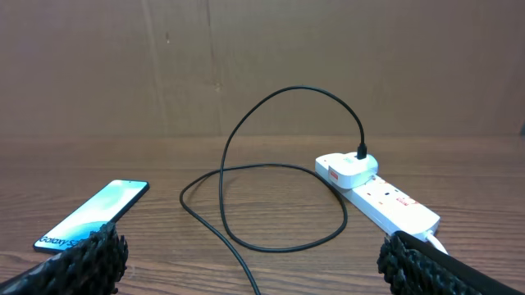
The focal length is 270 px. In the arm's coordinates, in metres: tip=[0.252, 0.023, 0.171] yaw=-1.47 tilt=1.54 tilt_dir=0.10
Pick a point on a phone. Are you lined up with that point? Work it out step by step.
Phone: pixel (113, 200)
Spot straight below the gripper: below the picture
Error right in the picture ≈ -0.242 m
Error up in the picture ≈ 0.267 m
Picture right, in the arm's axes = (cos(yaw), sin(yaw)) = (cos(-1.47), sin(-1.47)) = (0.101, -0.995)
Picture up, in the arm's axes = (-sin(yaw), cos(yaw)) = (0.995, 0.101)
Move = error right * picture right + error up * picture up = -0.242 * (0.101, -0.995) + 0.267 * (0.995, 0.101) = (0.241, 0.268) m
Goal = tip + move = (0.252, 0.023) + (0.241, 0.268) = (0.493, 0.291) m
Length of the move = sqrt(0.241^2 + 0.268^2) = 0.360 m
Lined up (within 0.02 m)? 0.360 >= 0.02, so no
